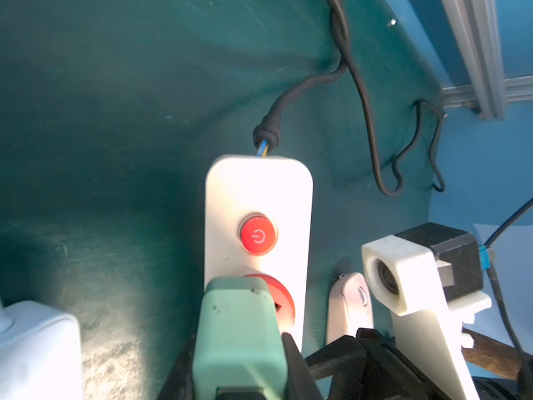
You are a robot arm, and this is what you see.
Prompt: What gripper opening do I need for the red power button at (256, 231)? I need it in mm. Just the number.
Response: 14

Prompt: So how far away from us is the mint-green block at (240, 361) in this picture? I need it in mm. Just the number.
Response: 70

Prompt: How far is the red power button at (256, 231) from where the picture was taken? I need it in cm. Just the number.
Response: 10.6

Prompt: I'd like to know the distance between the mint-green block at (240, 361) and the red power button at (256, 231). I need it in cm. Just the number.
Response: 4.5

